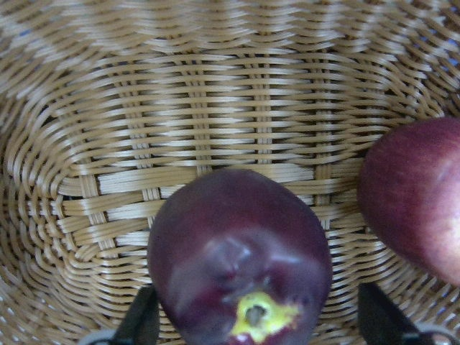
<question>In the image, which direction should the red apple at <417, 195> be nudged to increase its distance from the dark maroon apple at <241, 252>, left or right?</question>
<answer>right</answer>
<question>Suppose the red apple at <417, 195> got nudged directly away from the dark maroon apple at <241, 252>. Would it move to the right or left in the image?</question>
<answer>right</answer>
